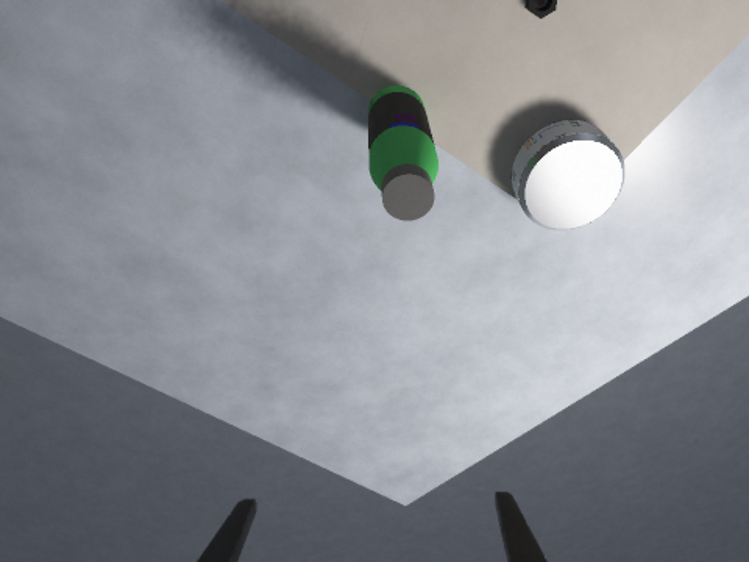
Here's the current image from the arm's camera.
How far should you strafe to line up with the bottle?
right by 5 mm
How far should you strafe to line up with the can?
right by 131 mm
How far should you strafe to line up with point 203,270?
left by 175 mm
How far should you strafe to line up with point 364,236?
left by 31 mm
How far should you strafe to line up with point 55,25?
left by 222 mm
